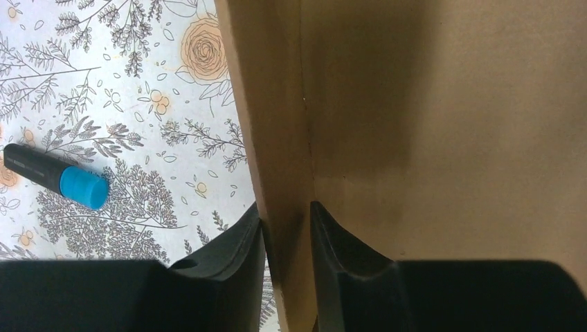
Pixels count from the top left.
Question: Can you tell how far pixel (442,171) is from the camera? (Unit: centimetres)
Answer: It's roughly 15.4 cm from the lens.

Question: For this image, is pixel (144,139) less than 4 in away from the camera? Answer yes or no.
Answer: no

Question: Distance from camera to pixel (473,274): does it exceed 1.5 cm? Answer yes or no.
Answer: yes

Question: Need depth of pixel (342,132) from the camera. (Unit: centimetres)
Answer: About 16.2 cm.

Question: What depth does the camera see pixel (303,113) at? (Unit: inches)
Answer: Its depth is about 6.3 in.

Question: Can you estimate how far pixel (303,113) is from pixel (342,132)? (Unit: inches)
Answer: Around 0.9 in.

